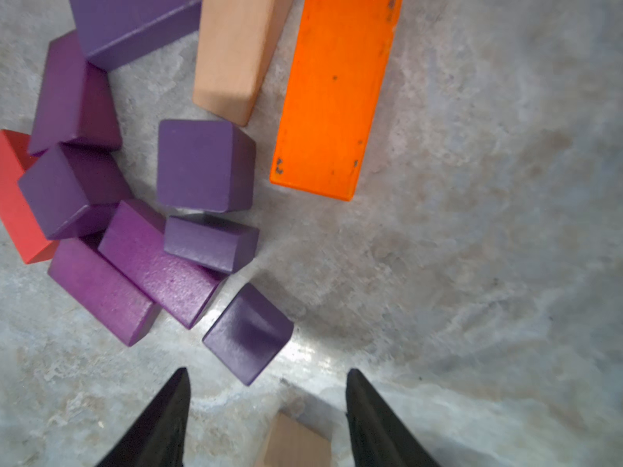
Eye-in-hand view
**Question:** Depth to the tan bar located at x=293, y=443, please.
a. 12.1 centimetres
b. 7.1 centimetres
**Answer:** a.

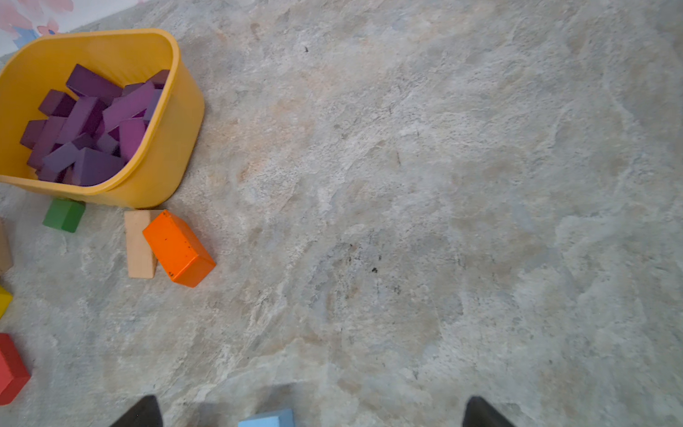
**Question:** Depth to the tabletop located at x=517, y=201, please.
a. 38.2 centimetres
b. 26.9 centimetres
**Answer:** b.

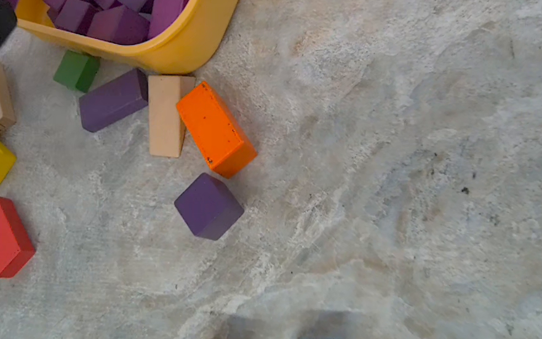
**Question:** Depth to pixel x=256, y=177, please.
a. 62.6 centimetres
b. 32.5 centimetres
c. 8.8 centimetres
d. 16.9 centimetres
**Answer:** b.

